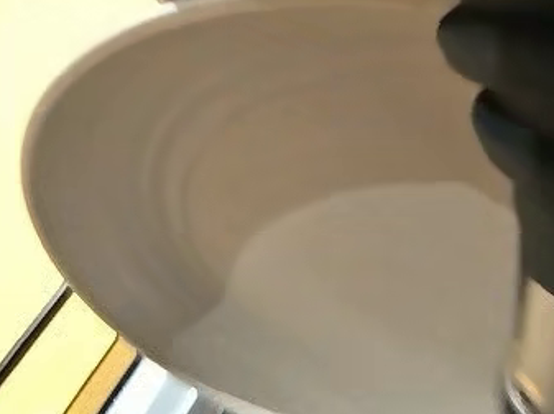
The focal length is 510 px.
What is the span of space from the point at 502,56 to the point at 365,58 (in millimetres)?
49

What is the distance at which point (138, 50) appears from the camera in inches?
4.43

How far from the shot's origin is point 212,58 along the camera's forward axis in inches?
4.59

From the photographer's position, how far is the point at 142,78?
11.7cm

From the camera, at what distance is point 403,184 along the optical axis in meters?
0.148

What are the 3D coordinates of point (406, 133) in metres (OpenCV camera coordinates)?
(0.031, -0.018, 0.122)

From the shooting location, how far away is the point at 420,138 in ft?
0.402

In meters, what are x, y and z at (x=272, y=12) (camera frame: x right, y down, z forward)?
(-0.001, -0.038, 0.103)

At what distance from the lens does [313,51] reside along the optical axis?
0.357 ft

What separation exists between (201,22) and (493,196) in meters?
0.082

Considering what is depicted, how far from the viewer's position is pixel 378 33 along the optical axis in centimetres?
9.9

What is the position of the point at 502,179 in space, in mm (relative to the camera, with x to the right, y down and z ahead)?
(56, -7, 123)

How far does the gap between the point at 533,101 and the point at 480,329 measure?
12.7 centimetres

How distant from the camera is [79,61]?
0.112 meters

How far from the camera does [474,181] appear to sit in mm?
127
